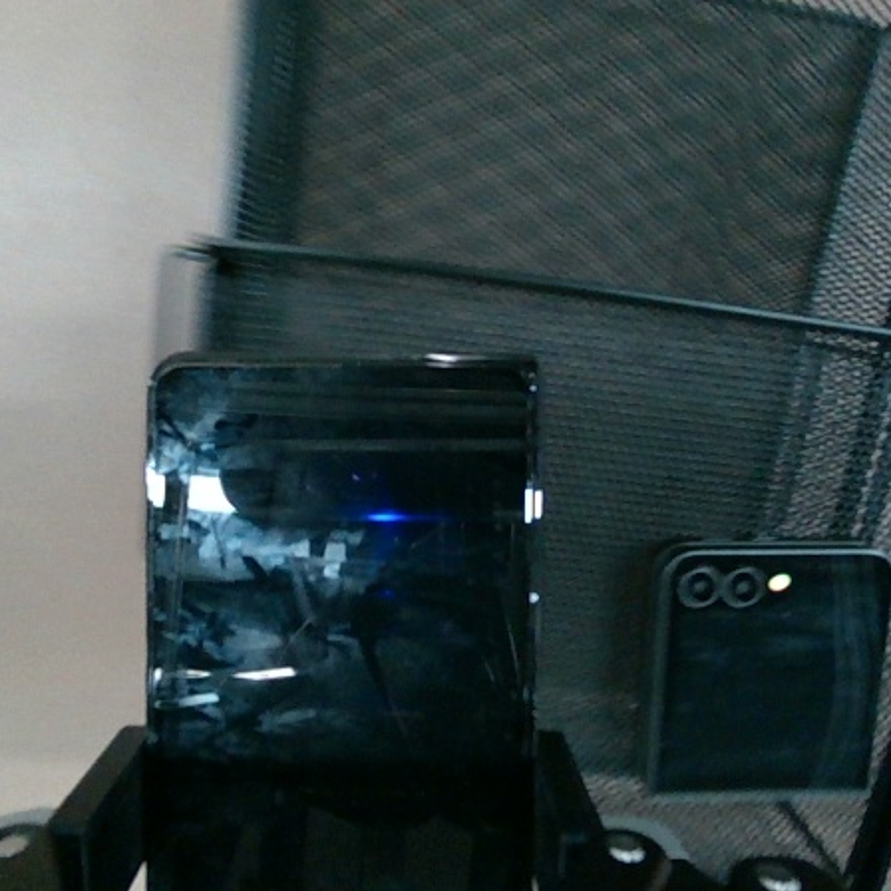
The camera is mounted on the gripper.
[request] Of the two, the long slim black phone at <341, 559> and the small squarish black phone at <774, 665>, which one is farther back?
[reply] The small squarish black phone
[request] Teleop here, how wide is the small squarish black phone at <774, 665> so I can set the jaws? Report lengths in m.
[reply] 0.071 meters
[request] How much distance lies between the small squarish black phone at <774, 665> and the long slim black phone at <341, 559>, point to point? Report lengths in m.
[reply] 0.158 meters
